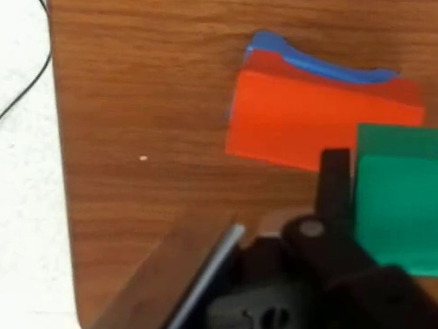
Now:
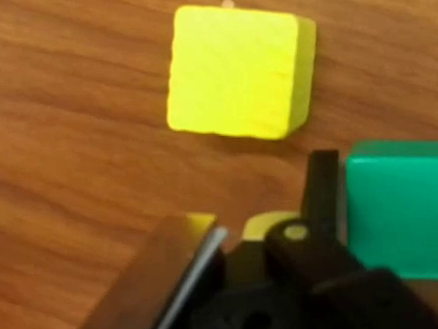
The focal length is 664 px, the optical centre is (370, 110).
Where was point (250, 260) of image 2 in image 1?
on the gripper
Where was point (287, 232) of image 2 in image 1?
on the gripper
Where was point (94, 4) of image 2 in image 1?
out of view
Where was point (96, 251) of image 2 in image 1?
out of view
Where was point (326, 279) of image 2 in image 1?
on the gripper
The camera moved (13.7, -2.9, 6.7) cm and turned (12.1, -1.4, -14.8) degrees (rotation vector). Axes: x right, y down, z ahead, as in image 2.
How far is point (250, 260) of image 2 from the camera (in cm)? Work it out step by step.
Match in image 1: it moves with the camera, so can't triangulate
Depth by eye ≈ 11.9 cm
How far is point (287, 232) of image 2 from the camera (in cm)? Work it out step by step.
Match in image 1: it moves with the camera, so can't triangulate
Depth by eye ≈ 11.9 cm
